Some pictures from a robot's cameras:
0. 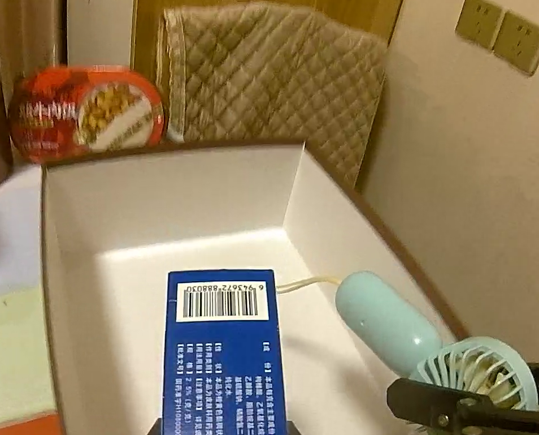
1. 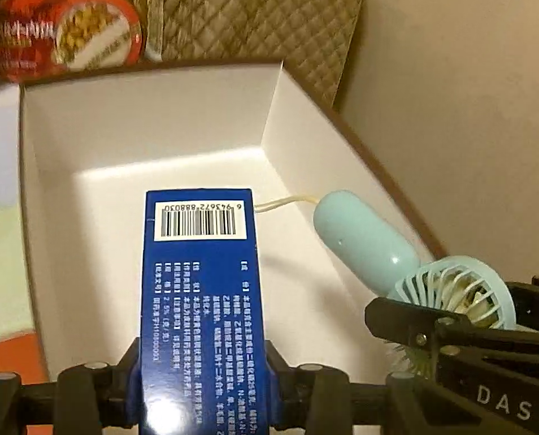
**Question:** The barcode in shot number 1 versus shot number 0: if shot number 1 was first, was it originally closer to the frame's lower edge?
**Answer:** no

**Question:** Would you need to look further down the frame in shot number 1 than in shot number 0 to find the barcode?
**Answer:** no

